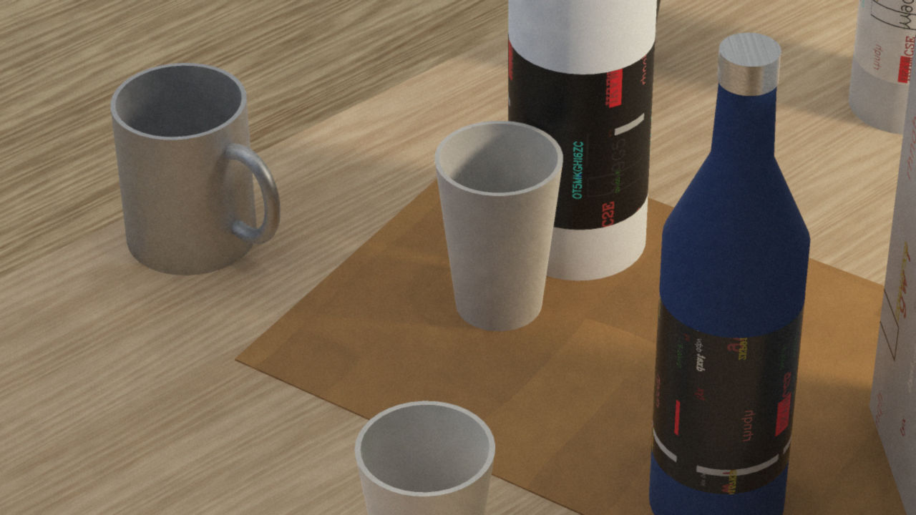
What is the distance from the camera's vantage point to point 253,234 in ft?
4.99

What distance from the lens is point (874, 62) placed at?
64.15 inches

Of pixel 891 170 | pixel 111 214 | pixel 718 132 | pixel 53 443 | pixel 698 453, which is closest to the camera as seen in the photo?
pixel 718 132

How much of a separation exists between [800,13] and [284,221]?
0.43 metres

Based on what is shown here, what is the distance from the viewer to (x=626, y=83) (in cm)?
144.6

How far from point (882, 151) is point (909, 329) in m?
0.33

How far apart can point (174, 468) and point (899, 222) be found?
432 millimetres

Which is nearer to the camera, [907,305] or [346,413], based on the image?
[907,305]

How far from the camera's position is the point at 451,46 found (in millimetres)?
2884

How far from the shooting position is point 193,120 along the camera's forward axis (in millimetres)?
1564

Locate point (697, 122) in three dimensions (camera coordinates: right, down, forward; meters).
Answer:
(0.163, -0.092, 1.664)

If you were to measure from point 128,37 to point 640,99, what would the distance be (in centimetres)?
153.5

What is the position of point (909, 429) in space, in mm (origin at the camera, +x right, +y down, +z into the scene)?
(248, 94, 1342)

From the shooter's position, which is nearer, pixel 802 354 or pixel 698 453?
pixel 698 453

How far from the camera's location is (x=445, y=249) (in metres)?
1.55

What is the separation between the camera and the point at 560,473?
1391 millimetres

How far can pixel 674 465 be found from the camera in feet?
4.34

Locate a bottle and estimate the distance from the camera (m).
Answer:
(731, 309), 1.239 m
